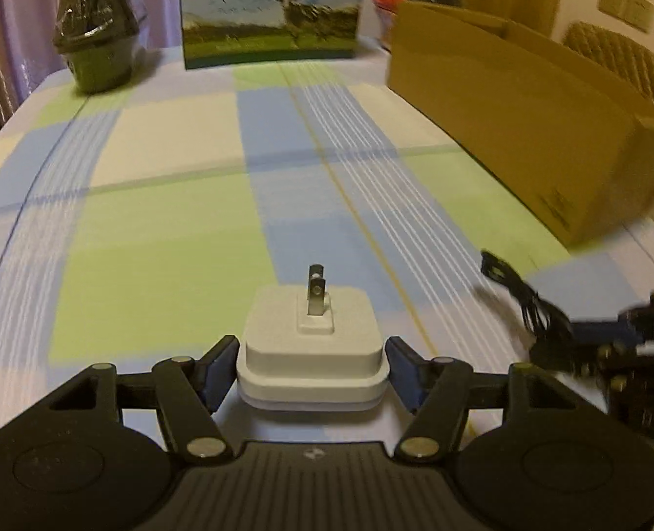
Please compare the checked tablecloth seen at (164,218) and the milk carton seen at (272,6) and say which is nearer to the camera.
the checked tablecloth

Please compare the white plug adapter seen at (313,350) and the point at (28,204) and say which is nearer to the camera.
the white plug adapter seen at (313,350)

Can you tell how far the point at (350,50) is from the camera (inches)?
roughly 20.3 in

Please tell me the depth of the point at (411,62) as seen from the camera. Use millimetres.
roughly 388 mm

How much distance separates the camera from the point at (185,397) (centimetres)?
roughly 7.9 cm

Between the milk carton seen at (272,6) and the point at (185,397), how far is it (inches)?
roughly 21.0 in

